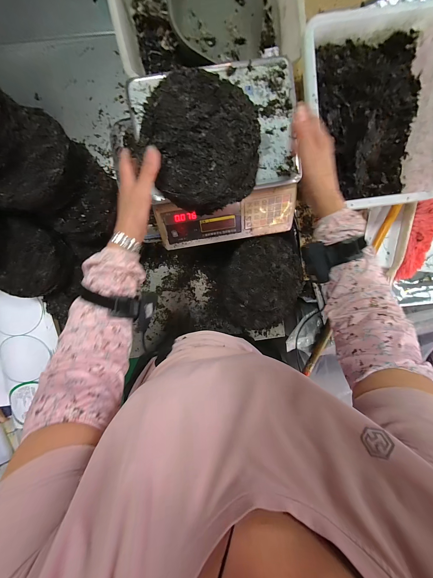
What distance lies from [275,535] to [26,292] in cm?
72.8

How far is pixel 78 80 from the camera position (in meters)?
0.650

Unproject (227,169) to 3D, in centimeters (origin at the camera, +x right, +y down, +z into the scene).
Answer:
(1.7, -19.8, 36.6)

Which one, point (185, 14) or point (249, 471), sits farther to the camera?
point (185, 14)

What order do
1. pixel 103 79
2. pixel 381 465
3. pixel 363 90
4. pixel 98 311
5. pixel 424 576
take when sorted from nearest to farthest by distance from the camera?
1. pixel 424 576
2. pixel 381 465
3. pixel 98 311
4. pixel 363 90
5. pixel 103 79

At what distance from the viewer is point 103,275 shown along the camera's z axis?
33.2 centimetres

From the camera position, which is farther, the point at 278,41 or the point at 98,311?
the point at 278,41

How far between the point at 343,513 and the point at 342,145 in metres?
0.615

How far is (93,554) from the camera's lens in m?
0.144

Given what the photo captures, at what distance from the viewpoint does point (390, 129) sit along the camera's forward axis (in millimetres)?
496

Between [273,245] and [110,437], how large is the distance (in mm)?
512

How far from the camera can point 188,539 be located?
14.9 cm

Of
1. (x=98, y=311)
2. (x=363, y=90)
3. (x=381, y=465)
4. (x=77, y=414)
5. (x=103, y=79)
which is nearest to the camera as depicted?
(x=381, y=465)

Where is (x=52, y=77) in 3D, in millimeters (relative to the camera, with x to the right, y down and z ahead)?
(-478, -613, 643)

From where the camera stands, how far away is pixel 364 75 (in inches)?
18.01

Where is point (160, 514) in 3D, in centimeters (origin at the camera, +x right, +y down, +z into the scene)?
(-4.1, 16.4, 16.1)

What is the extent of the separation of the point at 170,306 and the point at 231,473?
24.12 inches

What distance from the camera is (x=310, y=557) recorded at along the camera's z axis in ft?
0.468

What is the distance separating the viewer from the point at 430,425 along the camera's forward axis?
0.665 ft

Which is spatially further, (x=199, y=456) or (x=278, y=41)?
(x=278, y=41)

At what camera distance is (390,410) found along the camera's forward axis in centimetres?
22.9

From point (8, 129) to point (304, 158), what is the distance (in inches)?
22.44

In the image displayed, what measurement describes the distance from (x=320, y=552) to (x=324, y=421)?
9.7 centimetres
